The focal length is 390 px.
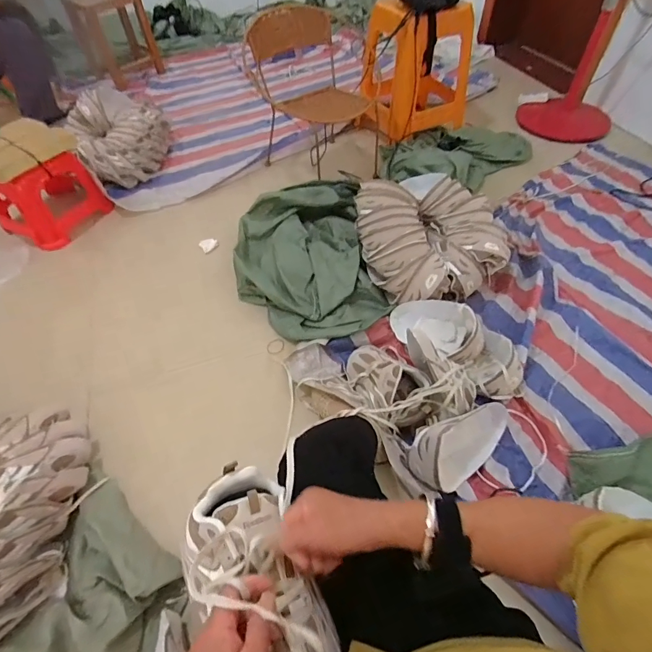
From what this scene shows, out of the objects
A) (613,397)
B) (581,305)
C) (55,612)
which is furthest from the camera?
(581,305)

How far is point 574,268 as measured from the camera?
122.8cm

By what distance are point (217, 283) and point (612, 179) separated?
4.911ft

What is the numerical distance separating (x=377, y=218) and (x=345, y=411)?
0.585 metres

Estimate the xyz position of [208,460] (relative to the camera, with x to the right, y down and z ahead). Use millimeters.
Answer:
(-299, 343, 988)

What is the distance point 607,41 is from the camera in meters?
1.518

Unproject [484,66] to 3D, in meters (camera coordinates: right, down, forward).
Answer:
(0.840, -1.375, 2.056)

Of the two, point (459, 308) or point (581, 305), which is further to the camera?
point (581, 305)

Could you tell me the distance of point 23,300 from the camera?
3.887 ft

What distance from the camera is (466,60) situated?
1.442m

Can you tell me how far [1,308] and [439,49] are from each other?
2.320m

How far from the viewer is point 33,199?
124.1cm

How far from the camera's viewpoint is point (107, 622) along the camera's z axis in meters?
0.658

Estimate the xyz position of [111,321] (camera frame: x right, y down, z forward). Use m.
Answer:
(-0.669, -0.014, 1.212)

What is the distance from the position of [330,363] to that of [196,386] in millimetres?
408

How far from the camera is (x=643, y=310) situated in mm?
1101

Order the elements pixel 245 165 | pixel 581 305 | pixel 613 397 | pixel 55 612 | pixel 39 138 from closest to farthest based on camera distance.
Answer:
1. pixel 55 612
2. pixel 613 397
3. pixel 581 305
4. pixel 39 138
5. pixel 245 165

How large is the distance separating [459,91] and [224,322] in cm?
127.2

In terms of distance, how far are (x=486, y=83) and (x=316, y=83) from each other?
0.895 meters

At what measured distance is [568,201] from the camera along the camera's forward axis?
138.4cm

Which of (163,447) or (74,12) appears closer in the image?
(163,447)

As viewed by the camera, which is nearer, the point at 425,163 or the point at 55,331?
the point at 55,331

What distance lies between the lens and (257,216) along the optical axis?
133.6cm
